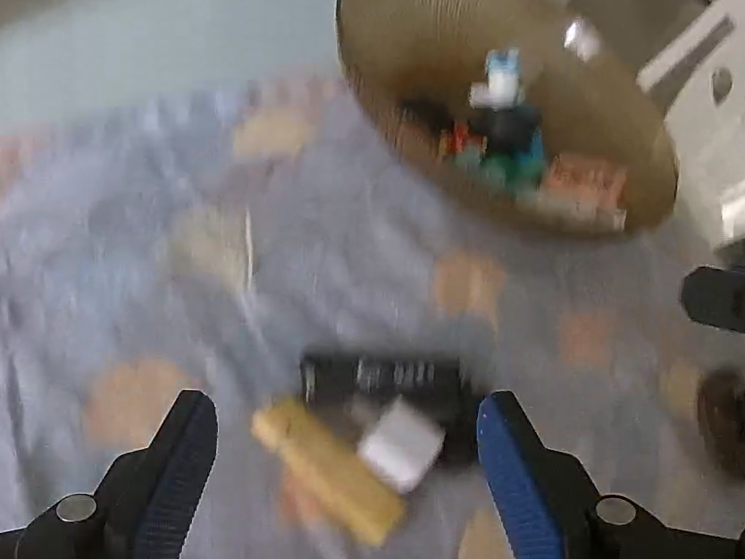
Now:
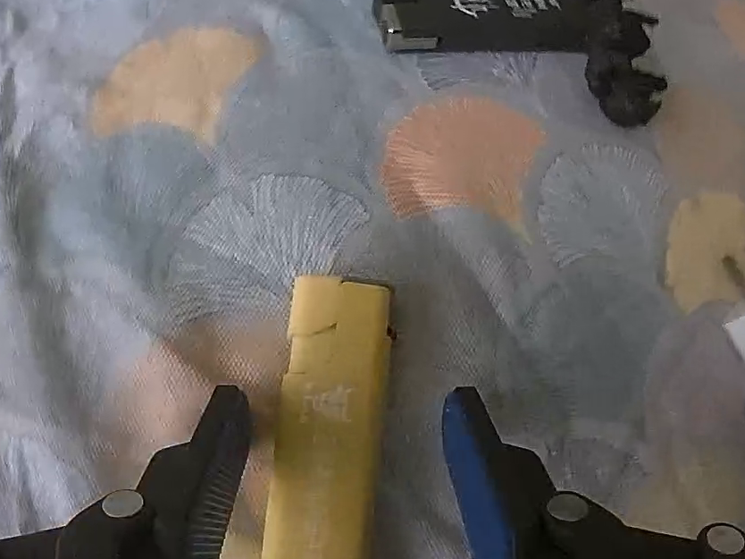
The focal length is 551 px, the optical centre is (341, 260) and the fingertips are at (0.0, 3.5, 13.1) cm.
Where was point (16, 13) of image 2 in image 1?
[11, 306]
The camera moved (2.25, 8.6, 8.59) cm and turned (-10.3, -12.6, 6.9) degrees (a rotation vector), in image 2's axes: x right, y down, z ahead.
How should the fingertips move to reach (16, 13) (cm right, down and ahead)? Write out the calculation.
In image 1: (11, 306)
Lens distortion: too large to triangulate
Depth: about 16.7 cm
Right of the camera: about -12.4 cm
Down from the camera: about -9.4 cm
Offset = (right, down, depth) - fingertips = (-12.4, -9.4, 16.7) - (0.0, 3.5, 13.1) = (-12.4, -12.9, 3.6) cm
Between the fingers? no
